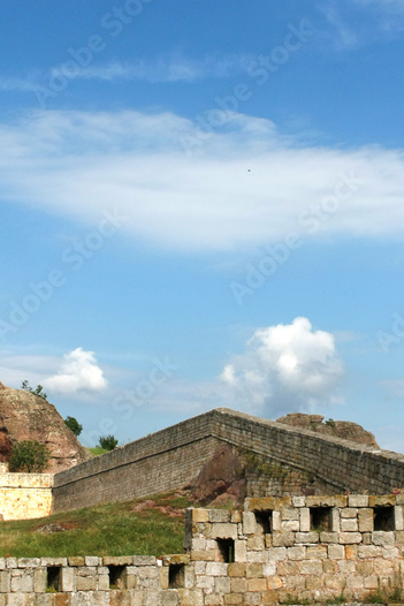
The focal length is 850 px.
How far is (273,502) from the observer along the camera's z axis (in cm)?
1156

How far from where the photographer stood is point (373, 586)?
11.2 m

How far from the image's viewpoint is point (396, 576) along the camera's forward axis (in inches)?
441

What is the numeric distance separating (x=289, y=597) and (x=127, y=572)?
7.04ft

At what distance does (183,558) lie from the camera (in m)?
11.5

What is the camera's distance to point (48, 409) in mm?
55766

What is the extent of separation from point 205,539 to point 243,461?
39.0 ft

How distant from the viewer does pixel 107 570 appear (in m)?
11.3

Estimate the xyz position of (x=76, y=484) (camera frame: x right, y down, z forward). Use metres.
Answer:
(-6.00, 8.69, 40.64)

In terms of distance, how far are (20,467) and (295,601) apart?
138 feet

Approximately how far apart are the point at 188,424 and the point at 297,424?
11.9ft

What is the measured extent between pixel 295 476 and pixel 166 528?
397 cm

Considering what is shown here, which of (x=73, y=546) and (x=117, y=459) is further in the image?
(x=117, y=459)

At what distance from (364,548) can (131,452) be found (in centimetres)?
2251

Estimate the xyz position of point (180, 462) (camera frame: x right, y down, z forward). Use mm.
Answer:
(-733, 5265, 28144)

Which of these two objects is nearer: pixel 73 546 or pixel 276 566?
pixel 276 566

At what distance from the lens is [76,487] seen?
4065 cm

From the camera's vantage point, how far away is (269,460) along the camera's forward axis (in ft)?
71.8

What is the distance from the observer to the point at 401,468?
15263 mm

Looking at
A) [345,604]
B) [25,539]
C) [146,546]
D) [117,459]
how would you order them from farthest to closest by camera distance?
[117,459]
[25,539]
[146,546]
[345,604]

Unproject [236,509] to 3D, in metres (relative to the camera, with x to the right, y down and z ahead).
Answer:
(0.46, 2.81, 11.65)

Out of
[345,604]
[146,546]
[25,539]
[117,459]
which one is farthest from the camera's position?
[117,459]

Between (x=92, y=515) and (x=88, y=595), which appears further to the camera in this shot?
(x=92, y=515)
